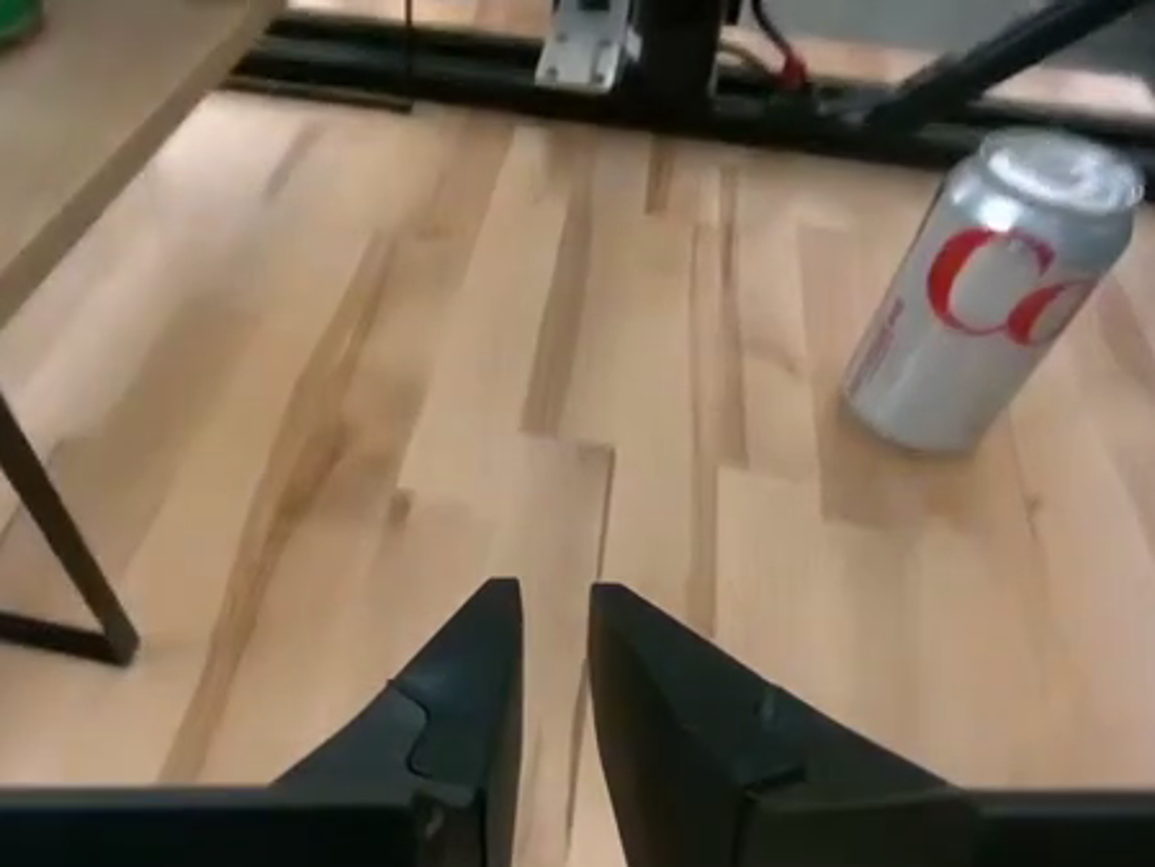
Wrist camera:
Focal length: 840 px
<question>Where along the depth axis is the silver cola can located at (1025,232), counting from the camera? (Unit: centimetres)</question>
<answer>About 28.5 centimetres.</answer>
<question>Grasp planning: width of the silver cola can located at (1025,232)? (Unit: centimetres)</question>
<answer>About 6.4 centimetres.</answer>
